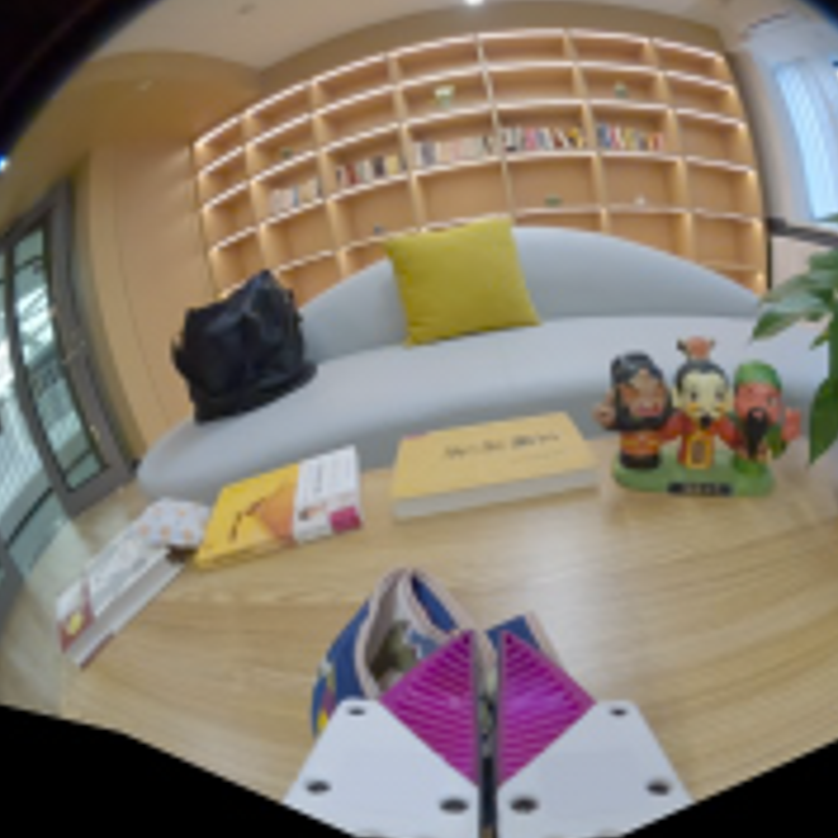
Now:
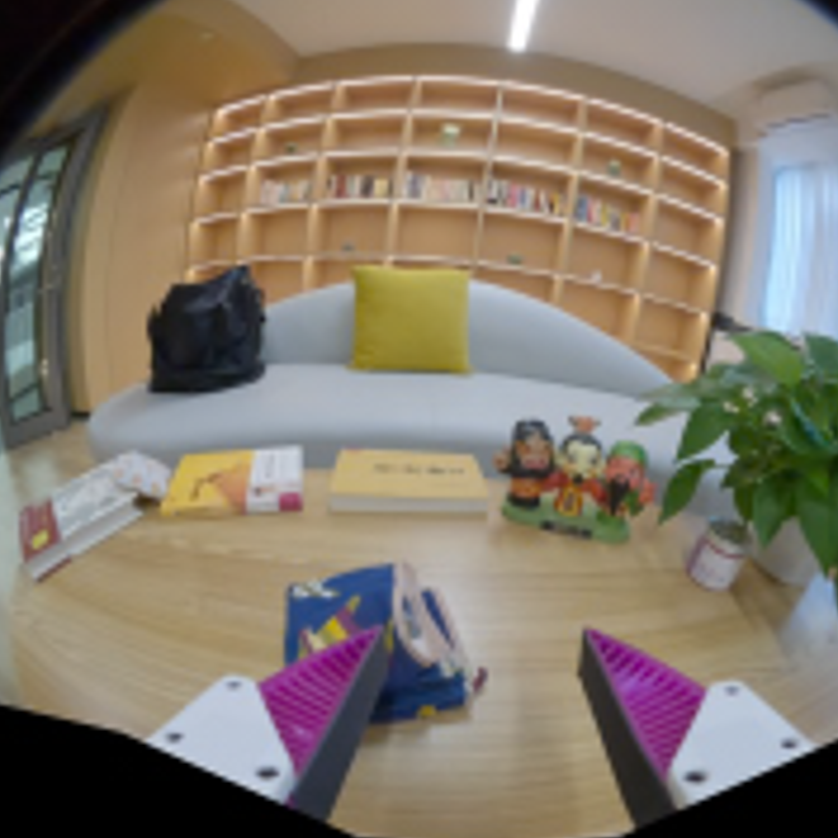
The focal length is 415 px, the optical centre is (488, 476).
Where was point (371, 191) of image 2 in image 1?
[384, 170]
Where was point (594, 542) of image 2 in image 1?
[735, 499]
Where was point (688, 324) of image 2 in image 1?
[744, 234]
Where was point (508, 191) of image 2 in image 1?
[524, 136]
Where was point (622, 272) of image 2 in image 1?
[664, 192]
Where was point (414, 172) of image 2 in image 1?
[421, 142]
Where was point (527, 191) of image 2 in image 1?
[543, 132]
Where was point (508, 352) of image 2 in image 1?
[574, 292]
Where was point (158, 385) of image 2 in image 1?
[203, 415]
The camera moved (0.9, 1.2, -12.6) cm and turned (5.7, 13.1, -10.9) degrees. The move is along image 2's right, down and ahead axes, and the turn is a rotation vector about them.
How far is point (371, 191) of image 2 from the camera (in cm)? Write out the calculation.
Match in image 1: (384, 170)
Lens distortion: too large to triangulate
Estimated depth ≈ 222.7 cm
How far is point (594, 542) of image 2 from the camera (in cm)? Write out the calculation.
Match in image 1: (735, 499)
Lens distortion: too large to triangulate
Estimated depth ≈ 51.8 cm
